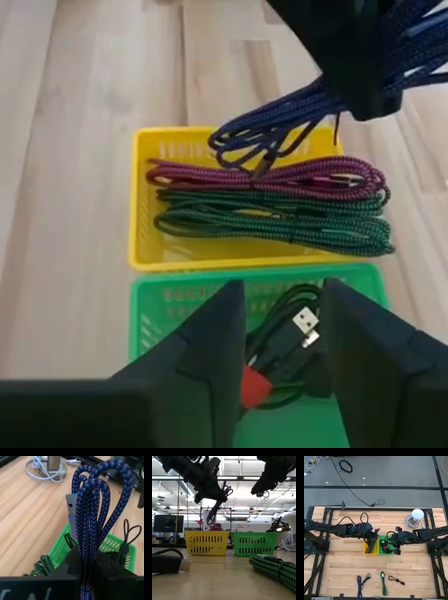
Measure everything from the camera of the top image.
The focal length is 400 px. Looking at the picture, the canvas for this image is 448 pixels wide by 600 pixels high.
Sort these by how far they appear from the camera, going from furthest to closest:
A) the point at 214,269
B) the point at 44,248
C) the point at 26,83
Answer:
the point at 26,83 → the point at 44,248 → the point at 214,269

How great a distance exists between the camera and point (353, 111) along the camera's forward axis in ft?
0.521

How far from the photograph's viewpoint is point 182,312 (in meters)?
0.269

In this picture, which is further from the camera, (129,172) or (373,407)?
(129,172)

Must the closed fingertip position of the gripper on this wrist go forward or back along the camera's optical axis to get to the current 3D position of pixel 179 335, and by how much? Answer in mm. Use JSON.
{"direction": "back", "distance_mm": 36}

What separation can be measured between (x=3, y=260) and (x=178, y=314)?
5.37 inches

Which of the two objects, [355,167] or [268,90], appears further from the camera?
[268,90]

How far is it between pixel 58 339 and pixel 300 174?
0.632 ft

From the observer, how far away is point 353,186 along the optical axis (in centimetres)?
24.6

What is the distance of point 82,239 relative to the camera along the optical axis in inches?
12.26

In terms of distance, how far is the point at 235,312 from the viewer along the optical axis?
0.082 m

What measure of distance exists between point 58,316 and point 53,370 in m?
0.035

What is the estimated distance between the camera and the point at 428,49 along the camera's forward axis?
0.139 metres

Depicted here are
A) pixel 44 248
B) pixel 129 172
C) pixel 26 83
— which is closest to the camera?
pixel 44 248

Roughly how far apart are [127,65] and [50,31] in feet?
0.312

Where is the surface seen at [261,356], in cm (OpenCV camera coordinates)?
(2.2, 7.7, 23.2)

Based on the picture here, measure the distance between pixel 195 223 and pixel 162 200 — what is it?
0.032 m

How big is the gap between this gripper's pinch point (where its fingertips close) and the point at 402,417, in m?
0.049

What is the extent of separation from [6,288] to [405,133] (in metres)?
0.365

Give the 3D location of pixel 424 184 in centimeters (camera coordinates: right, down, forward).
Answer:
(18.0, -3.5, 35.3)

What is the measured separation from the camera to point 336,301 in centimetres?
9.0

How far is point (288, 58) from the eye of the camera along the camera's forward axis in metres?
0.428

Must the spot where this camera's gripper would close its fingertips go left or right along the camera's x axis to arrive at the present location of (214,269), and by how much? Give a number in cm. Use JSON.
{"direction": "left", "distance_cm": 2.2}

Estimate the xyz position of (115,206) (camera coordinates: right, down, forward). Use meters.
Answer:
(-0.086, -0.013, 0.327)

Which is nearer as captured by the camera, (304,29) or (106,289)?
(304,29)

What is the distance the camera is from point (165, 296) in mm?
250

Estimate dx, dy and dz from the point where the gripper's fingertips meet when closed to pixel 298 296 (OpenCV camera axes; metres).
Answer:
(0.029, 0.026, 0.142)
